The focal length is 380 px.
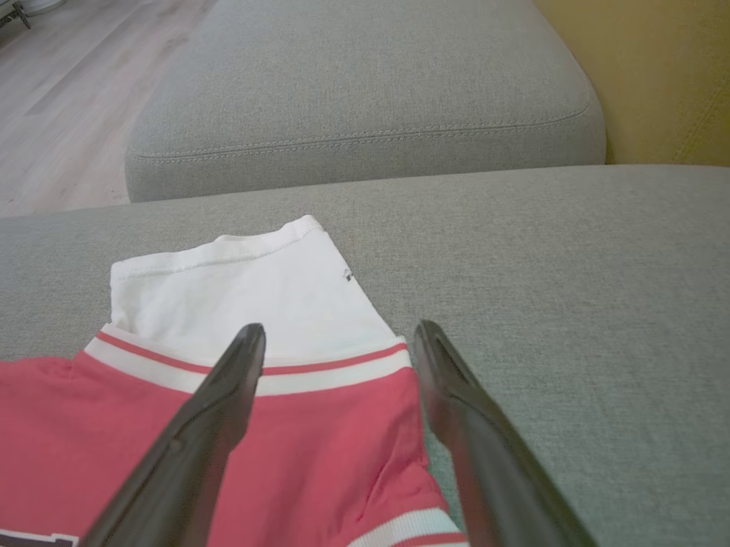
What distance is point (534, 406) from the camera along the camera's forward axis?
16.0cm

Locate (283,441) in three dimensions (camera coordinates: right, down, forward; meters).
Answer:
(-0.033, 0.069, 0.147)

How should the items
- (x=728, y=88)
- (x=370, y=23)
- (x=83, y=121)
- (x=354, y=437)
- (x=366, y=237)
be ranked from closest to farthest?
(x=354, y=437)
(x=366, y=237)
(x=728, y=88)
(x=370, y=23)
(x=83, y=121)

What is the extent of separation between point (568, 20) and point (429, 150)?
321 millimetres

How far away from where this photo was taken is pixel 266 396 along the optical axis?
157mm

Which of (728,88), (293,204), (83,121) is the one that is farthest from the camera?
(83,121)

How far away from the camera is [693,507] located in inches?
5.29

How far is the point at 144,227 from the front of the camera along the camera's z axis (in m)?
0.264

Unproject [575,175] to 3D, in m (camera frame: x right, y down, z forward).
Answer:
(0.151, -0.070, 0.287)

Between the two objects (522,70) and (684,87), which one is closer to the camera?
(684,87)

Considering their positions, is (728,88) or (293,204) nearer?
(293,204)

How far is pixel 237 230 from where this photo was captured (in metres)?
0.254

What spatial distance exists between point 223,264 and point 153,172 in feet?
0.881

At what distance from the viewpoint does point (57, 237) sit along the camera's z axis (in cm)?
26.5

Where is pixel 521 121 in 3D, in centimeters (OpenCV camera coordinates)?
(15.1, -14.8, 38.9)

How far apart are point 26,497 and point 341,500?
135 millimetres

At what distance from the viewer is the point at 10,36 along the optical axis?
206.6 cm

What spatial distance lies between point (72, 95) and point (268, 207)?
5.435ft

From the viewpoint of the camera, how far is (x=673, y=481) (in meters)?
0.140

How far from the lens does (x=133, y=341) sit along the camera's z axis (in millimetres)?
175

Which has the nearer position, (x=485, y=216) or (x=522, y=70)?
(x=485, y=216)

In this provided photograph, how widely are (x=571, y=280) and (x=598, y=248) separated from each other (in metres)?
0.034

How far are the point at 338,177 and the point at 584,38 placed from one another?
35.7 cm
